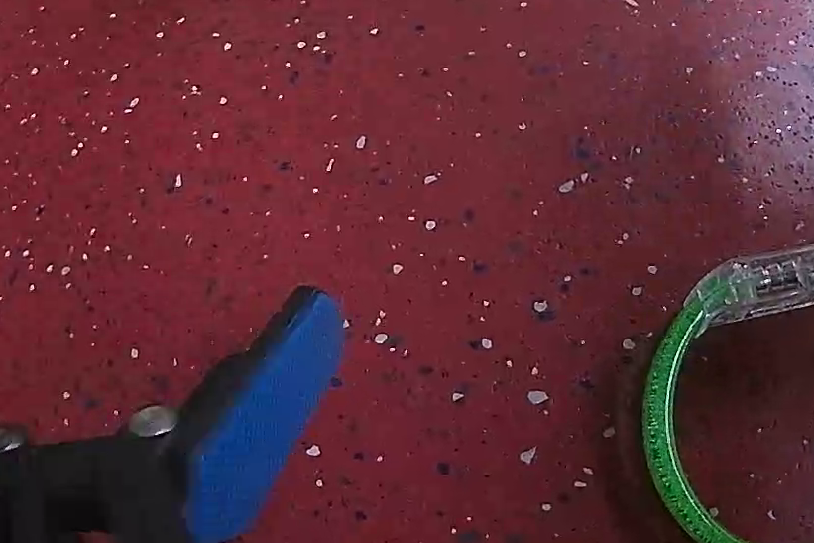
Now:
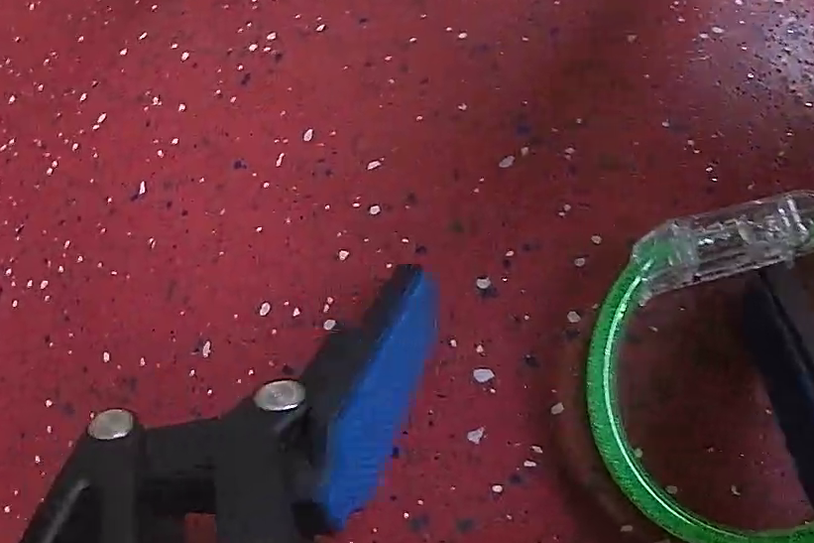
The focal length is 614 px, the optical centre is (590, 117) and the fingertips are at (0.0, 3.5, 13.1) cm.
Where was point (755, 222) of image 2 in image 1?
[808, 265]
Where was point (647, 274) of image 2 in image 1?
[709, 309]
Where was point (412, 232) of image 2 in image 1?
[469, 250]
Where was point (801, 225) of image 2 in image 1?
out of view
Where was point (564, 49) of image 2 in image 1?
[623, 75]
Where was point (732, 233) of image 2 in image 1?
[789, 274]
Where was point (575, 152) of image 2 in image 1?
[634, 181]
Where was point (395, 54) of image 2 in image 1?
[453, 65]
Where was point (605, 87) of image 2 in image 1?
[663, 118]
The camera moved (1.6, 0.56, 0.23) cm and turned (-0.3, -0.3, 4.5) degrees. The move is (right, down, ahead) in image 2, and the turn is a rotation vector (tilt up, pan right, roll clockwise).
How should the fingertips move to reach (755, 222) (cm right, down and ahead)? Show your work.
Match in image 1: (808, 265)
Lens distortion: too large to triangulate
Depth by eye ≈ 11.8 cm
Right of the camera ≈ 3.3 cm
Down from the camera ≈ 2.1 cm
From the fingertips = (right, down, depth) - fingertips = (3.3, 2.1, 11.8) - (0.0, 3.5, 13.1) = (3.3, -1.4, -1.3) cm
Between the fingers? maybe
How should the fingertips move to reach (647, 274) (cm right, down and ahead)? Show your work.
Match in image 1: (709, 309)
Lens distortion: small
Without the rotation = (709, 309) rotated by (0.3, 0.3, -4.5) degrees = (727, 296)
Parallax in x = 727 - 647 = 80 px
Pixels from centre = 727 - 590 = 137 px
Depth = (focal length · move right - pixels from centre · move ahead) / parallax = (614 · 1.6 - 137 · 0.23) / 80 = (982.4 - 31.51) / 80 = 950.89 / 80 = 11.9 cm
Right of the camera = (x - centre x) · depth / focal length = (647 - 590) · 11.9 / 614 = 1.1 cm
Down from the camera = (y - centre y) · depth / focal length = (274 - 117) · 11.9 / 614 = 3.0 cm
From the fingertips = (right, down, depth) - fingertips = (1.1, 3.0, 11.9) - (0.0, 3.5, 13.1) = (1.1, -0.5, -1.2) cm
Between the fingers? yes
